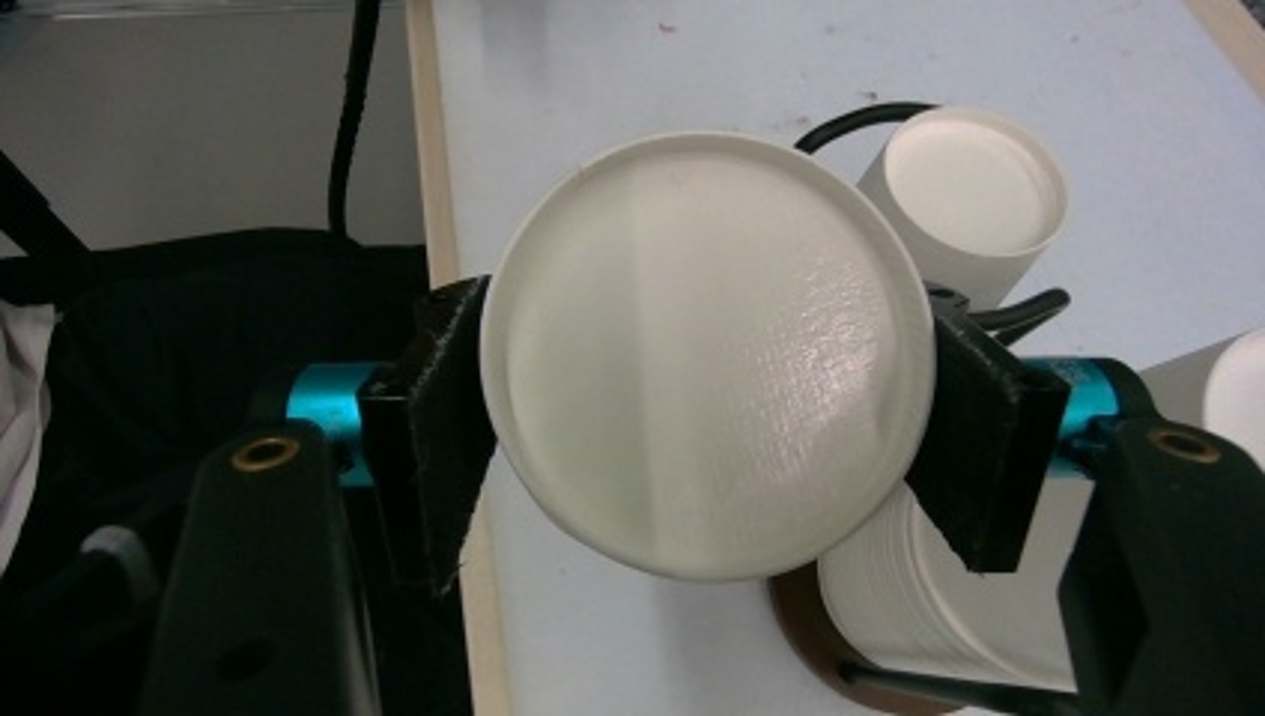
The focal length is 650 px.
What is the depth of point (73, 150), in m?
1.13
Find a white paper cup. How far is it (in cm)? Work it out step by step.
Pixel: (965, 180)
Endpoints: (892, 135), (1037, 256)
Apparent span = sqrt((1037 - 892)**2 + (256 - 135)**2) = 189 px
True span ~ 5.2 cm
Depth = focal length * true span / apparent span = 650 * 5.2 / 189 = 17.9 cm
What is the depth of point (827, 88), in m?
0.40
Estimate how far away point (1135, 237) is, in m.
0.36
